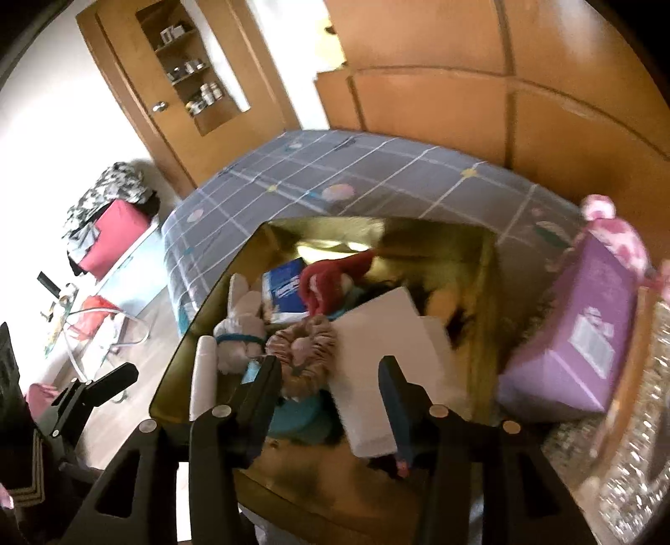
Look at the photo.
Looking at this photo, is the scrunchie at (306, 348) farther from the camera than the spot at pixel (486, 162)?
No.
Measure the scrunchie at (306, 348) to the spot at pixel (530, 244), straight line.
28.3 cm.
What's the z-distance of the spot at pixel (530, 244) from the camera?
23.8 cm.
